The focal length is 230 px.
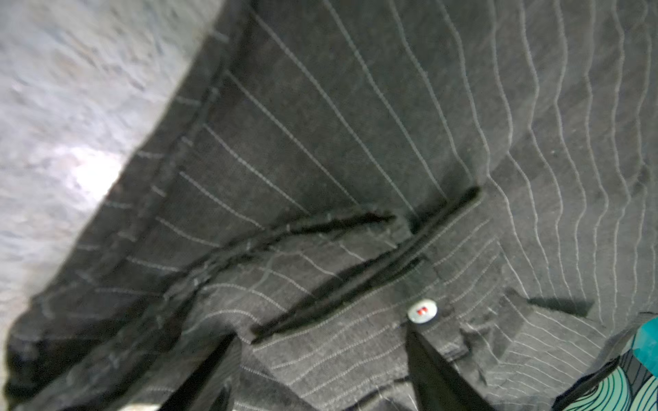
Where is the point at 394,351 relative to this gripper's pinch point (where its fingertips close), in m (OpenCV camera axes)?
(0.032, 0.007, 0.007)

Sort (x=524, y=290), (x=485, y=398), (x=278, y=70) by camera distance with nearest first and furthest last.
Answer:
(x=278, y=70), (x=524, y=290), (x=485, y=398)

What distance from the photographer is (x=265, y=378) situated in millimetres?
99

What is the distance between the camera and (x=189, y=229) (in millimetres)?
61

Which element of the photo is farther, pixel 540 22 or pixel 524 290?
pixel 524 290

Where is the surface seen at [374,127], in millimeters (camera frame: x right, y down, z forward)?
(14, -22, 64)

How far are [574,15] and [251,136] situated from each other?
0.320 feet

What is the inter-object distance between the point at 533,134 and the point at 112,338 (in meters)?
0.156

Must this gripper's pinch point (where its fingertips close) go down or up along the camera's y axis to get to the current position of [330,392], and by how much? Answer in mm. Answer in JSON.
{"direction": "down", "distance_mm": 27}

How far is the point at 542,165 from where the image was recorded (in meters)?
0.101

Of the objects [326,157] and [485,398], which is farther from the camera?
[485,398]

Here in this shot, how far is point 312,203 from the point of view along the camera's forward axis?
6.9 cm

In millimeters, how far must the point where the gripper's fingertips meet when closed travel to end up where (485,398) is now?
271

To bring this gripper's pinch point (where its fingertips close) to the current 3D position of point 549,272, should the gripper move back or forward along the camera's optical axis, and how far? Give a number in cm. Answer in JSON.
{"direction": "forward", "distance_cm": 6.2}

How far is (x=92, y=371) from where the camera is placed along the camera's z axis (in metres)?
0.062

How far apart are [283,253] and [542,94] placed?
0.331 ft

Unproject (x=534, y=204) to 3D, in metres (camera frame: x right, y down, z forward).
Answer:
(0.102, -0.003, 0.112)

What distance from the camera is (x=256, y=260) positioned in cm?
6.9

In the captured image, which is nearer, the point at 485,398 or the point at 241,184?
the point at 241,184

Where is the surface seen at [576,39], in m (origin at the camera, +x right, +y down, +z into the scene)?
(0.078, -0.050, 0.071)

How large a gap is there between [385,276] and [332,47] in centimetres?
7.0

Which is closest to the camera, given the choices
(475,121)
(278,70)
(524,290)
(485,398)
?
(278,70)

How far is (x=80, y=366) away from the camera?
2.39 inches

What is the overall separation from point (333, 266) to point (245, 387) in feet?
0.205

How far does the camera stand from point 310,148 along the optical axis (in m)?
0.061

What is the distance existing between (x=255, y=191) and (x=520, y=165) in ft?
0.353

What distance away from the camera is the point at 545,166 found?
102 millimetres
